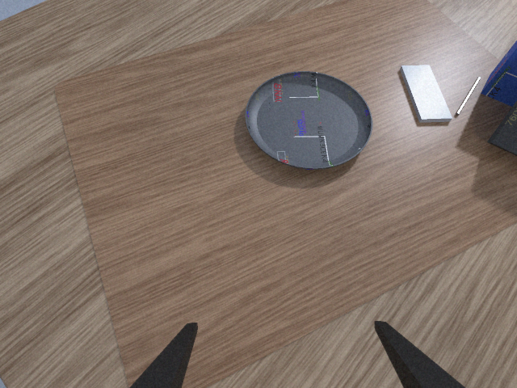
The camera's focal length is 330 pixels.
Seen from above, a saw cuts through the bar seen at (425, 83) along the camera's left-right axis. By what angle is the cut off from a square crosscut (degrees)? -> 4
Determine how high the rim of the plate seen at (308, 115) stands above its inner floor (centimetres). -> 1.0
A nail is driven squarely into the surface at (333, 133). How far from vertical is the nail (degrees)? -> 0
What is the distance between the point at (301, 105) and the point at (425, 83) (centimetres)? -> 15.0
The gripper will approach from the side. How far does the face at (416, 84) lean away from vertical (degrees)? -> 90
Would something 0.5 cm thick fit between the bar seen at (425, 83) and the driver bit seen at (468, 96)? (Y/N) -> Y
